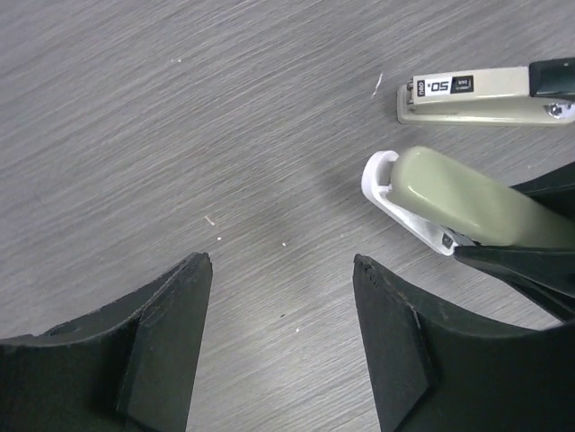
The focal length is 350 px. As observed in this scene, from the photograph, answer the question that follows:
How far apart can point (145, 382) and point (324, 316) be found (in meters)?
0.230

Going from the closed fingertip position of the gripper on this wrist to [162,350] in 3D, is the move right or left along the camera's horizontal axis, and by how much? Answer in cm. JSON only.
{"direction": "left", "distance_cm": 2.9}

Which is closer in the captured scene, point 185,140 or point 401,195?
point 401,195

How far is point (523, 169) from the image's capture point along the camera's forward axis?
297 mm

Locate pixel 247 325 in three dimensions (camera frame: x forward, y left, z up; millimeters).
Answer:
(298, 35, -91)

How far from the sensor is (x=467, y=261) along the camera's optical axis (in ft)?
0.650

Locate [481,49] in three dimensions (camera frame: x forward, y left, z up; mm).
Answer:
(302, -167, 145)

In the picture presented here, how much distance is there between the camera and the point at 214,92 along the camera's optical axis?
30.8cm

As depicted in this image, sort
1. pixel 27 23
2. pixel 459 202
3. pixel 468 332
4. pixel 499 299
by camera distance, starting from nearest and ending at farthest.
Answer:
pixel 468 332
pixel 459 202
pixel 499 299
pixel 27 23

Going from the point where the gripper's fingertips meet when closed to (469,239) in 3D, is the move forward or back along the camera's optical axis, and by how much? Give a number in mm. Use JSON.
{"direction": "forward", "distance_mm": 49}

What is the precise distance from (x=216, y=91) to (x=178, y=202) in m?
0.103

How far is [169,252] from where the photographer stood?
303 mm

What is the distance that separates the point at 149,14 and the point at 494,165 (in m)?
0.330

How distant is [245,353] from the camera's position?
298 mm

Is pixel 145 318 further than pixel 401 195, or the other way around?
pixel 401 195

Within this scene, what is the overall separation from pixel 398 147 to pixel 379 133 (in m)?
0.020

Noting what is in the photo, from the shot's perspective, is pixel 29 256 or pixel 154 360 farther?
pixel 29 256

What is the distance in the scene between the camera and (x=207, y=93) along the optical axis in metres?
0.308

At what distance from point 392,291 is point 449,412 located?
36mm

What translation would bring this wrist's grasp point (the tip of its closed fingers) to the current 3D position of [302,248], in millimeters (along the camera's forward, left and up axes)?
(150, -15, -8)

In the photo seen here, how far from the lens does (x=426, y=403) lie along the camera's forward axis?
0.075m

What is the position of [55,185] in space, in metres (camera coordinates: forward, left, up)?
(0.308, 0.206, 0.028)

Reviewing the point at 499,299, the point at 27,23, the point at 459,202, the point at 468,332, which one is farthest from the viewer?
the point at 27,23

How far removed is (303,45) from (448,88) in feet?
0.420

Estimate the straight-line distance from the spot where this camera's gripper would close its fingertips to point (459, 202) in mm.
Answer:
90

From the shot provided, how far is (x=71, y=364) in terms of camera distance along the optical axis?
2.06 inches

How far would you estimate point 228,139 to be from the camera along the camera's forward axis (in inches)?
12.02
